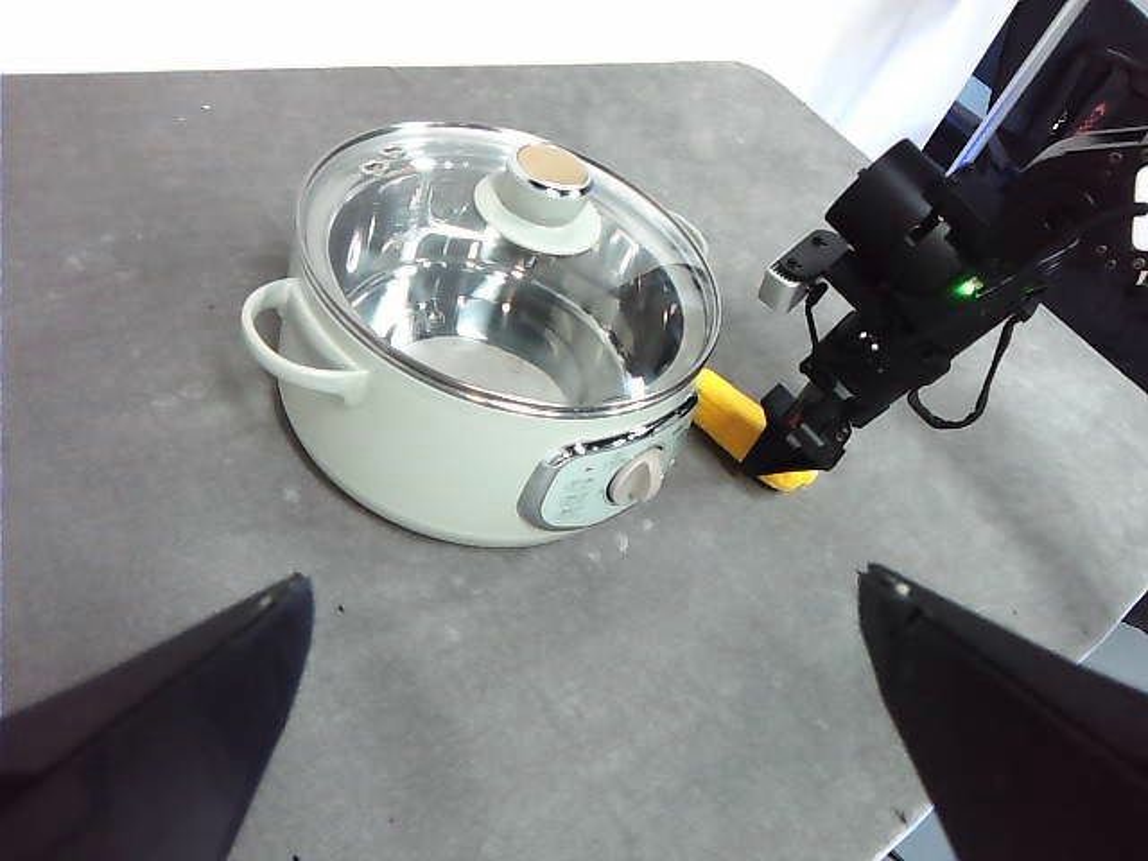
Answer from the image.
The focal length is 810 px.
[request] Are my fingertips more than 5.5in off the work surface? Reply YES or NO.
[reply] YES
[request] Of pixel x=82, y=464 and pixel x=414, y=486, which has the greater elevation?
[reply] Pixel x=414, y=486
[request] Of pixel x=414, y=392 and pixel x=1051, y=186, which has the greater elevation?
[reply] Pixel x=1051, y=186
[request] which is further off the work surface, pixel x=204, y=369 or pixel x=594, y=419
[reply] Pixel x=594, y=419
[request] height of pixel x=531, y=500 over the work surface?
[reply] 3.0in
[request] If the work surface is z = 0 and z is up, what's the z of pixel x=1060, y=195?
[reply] 10.7in
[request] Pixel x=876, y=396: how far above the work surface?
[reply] 4.9in
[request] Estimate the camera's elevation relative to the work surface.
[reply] 16.0in
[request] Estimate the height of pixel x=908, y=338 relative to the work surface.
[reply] 6.7in
